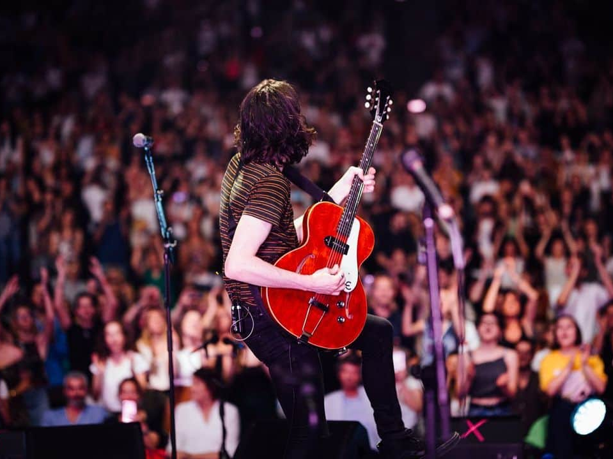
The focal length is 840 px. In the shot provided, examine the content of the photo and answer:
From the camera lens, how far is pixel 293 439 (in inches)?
136

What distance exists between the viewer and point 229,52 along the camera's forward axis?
1409 centimetres

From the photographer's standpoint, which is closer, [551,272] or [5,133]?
[551,272]

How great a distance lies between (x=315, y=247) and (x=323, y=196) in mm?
257

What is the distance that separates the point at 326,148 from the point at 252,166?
8.13 meters

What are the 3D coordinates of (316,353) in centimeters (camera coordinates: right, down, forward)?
(4, 52, 350)

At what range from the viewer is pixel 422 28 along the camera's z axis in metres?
13.8

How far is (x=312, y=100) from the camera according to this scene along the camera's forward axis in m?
12.6

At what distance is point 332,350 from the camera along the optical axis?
3.52m

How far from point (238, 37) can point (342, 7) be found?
2.04 m

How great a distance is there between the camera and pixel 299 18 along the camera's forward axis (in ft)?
48.4

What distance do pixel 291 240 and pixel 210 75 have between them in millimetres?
10592

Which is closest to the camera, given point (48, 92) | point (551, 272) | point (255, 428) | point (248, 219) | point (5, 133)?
point (248, 219)

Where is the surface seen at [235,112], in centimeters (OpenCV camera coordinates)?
(-104, -171, 1235)

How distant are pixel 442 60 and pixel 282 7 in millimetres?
3229

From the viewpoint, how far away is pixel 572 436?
4874 millimetres

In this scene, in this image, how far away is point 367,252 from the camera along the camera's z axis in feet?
12.0

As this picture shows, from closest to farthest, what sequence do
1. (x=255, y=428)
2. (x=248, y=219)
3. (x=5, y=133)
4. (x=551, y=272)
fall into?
(x=248, y=219) < (x=255, y=428) < (x=551, y=272) < (x=5, y=133)

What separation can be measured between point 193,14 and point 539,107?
261 inches

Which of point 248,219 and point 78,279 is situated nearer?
point 248,219

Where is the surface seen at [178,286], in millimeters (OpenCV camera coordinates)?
(-1421, 629, 9360)

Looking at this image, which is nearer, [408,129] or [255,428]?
[255,428]

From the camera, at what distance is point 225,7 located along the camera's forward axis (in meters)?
15.2
